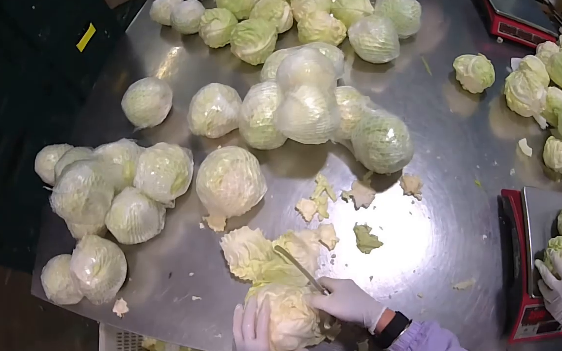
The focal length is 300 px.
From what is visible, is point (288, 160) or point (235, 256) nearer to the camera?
point (235, 256)

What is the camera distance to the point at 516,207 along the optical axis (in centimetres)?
47.2

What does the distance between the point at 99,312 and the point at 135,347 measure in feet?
1.592

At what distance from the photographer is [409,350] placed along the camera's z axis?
0.324 m

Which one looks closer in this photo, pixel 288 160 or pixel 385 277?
pixel 385 277

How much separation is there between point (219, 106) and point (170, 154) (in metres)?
0.145

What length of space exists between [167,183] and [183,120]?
27.0 cm

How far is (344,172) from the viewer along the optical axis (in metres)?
0.630

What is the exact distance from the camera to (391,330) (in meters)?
0.353

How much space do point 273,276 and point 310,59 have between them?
0.430 meters

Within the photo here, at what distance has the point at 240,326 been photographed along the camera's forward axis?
0.417m

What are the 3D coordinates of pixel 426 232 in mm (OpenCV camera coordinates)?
(293, 108, 552)

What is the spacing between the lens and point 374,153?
0.542m

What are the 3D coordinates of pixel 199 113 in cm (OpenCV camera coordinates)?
(-17.8, -13.8, 64.1)

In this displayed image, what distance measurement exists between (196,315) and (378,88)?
699 mm

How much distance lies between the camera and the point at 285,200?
62.8cm

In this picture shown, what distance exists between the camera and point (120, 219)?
547mm

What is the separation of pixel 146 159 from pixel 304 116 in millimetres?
323

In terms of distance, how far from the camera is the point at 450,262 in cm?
51.9

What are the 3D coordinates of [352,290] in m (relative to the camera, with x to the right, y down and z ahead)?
(0.105, 0.168, 0.415)
